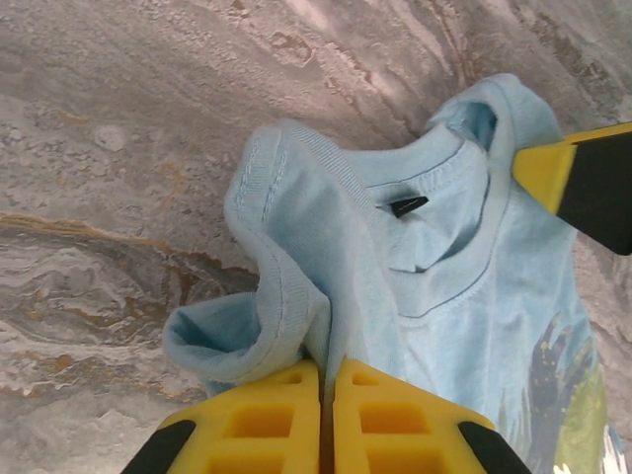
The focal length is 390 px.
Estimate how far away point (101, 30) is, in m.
0.149
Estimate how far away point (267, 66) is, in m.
0.180
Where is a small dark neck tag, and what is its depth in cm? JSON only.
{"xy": [400, 207], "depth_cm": 17.7}
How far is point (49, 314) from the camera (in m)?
0.133
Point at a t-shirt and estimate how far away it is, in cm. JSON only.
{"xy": [450, 295], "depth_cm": 19.2}
